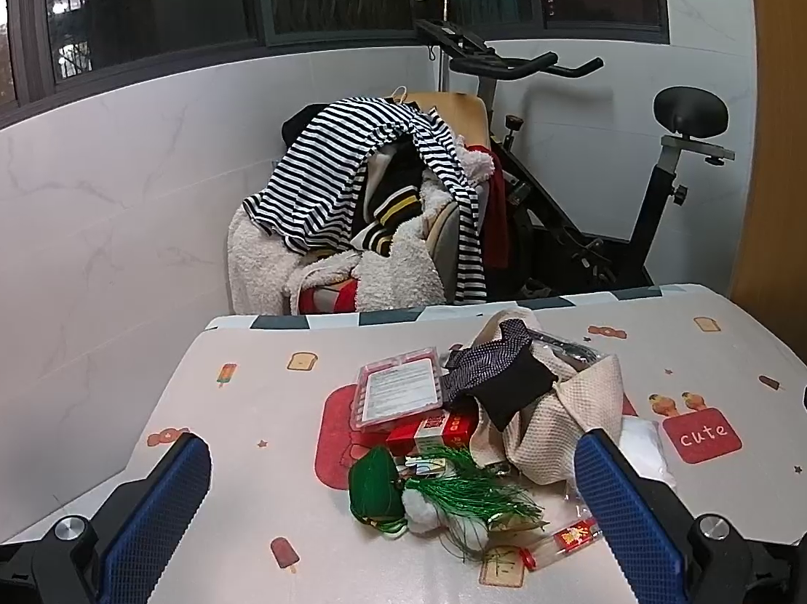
Side to side, the width of the green fabric ornament located at <377, 506> is about four centimetres.
The green fabric ornament located at <377, 506> sits thirty-eight centimetres from the camera.
The distance between the lens and the exercise bike located at <546, 270> is one hundred thirty-one centimetres.
